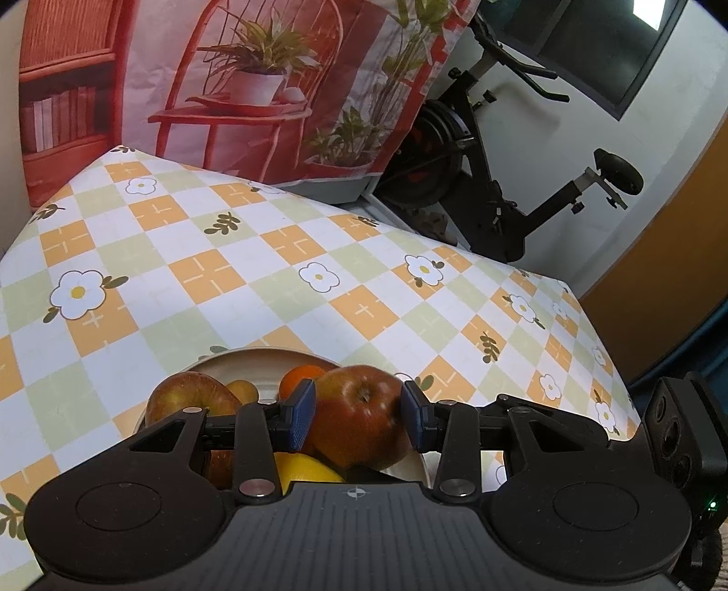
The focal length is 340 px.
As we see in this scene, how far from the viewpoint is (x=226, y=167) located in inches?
30.16

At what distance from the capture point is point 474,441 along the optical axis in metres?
0.08

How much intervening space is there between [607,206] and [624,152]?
25.3 centimetres

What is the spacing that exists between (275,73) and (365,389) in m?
0.78

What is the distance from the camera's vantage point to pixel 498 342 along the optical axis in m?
0.40

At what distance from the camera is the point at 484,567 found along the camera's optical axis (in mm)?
38

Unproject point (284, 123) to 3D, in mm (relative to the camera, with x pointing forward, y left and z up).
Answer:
(790, 190, 485)

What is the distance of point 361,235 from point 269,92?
1.738ft

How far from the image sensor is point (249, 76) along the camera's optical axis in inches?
23.65

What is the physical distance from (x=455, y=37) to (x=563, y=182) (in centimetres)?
73.6

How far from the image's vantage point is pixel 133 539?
3.8 centimetres

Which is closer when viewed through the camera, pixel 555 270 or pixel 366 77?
pixel 366 77

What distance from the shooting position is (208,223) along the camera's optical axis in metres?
0.33

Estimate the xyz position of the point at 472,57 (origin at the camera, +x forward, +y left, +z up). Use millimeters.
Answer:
(1026, -461, 993)

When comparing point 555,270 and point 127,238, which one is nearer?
point 127,238

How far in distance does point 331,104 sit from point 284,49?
26.5 centimetres

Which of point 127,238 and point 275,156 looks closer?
point 127,238

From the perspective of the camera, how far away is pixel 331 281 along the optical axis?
0.35 meters

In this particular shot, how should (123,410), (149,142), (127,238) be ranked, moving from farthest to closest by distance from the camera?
1. (149,142)
2. (127,238)
3. (123,410)

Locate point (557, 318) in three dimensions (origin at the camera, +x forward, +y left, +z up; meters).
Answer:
(0.515, -0.345, -0.018)

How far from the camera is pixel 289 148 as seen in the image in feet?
2.88

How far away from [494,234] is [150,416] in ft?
4.30

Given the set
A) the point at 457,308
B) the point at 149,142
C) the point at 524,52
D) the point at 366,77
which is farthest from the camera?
the point at 524,52
